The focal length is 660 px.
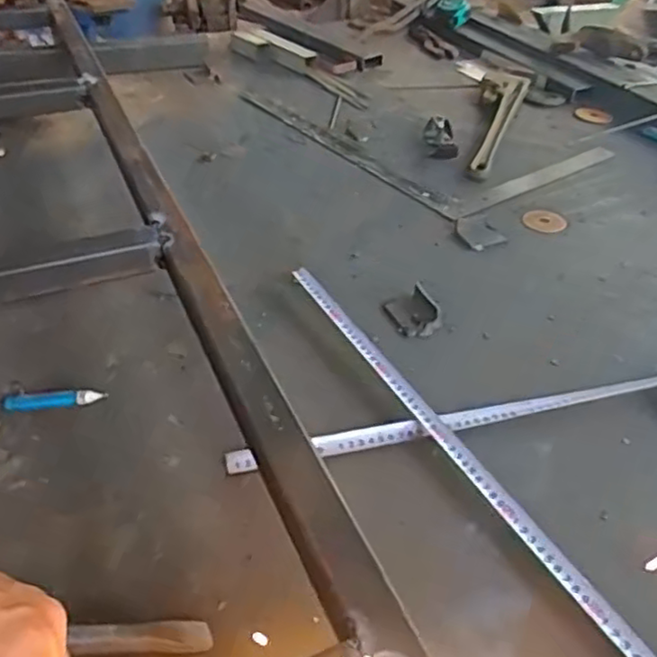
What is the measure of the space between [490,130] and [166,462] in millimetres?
886

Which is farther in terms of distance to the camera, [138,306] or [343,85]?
[343,85]

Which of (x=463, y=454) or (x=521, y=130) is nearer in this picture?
(x=463, y=454)

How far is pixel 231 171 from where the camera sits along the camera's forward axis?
112.1 centimetres

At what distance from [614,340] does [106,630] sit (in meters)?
0.60

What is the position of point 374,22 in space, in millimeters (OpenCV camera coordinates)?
(122, -805, 1744)

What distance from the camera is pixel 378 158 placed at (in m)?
1.14

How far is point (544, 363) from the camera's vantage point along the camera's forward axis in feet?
2.43

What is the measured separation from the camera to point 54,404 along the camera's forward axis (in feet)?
2.13

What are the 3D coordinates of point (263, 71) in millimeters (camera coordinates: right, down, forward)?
(-144, -567, 1462)

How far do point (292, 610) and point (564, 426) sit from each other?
324 millimetres

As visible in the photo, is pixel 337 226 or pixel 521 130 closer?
pixel 337 226

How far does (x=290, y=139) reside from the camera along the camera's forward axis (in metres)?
1.20

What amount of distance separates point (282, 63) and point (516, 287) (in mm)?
869

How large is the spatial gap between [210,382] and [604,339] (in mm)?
451

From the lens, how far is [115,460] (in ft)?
2.01

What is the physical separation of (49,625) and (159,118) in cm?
110.7

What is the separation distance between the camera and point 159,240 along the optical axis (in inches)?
28.83

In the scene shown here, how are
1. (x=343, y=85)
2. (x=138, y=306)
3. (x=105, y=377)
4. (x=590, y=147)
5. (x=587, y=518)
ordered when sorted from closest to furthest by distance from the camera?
1. (x=587, y=518)
2. (x=105, y=377)
3. (x=138, y=306)
4. (x=590, y=147)
5. (x=343, y=85)

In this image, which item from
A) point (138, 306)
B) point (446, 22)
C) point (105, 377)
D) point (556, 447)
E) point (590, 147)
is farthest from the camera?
point (446, 22)

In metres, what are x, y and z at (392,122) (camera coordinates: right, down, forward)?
(0.122, -0.390, 1.258)

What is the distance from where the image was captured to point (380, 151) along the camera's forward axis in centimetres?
116.7

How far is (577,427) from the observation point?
2.145 ft
